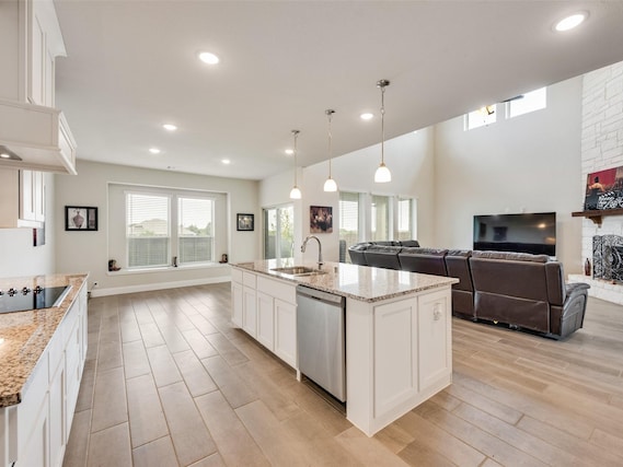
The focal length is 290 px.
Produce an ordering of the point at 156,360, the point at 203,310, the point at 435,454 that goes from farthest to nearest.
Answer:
the point at 203,310 > the point at 156,360 > the point at 435,454

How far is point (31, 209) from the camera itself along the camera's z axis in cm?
192

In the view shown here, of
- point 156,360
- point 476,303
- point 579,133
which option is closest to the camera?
point 156,360

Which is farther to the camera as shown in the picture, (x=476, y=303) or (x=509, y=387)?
(x=476, y=303)

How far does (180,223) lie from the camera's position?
6906mm

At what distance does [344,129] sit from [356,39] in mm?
1868

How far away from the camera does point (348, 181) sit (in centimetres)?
686

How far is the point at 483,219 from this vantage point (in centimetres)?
740

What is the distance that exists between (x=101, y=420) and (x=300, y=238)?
4332 millimetres

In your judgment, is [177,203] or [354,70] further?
[177,203]

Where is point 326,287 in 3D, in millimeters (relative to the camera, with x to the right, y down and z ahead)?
(118, 401, 2161)

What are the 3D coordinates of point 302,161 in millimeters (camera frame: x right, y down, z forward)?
(-160, -1399, 5626)

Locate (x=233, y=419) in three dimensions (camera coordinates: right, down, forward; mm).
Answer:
(-540, 1302, 2054)

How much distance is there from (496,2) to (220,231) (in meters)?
6.81

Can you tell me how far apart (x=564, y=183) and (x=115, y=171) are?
953cm

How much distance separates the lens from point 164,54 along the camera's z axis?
2251 millimetres

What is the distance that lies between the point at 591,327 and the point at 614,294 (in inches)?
74.0

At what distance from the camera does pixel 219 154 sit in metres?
5.19

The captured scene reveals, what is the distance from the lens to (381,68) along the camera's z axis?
2.38m

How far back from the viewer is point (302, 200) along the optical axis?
6080mm

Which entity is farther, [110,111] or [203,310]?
[203,310]

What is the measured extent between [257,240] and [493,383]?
6216mm

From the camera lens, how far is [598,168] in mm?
5417
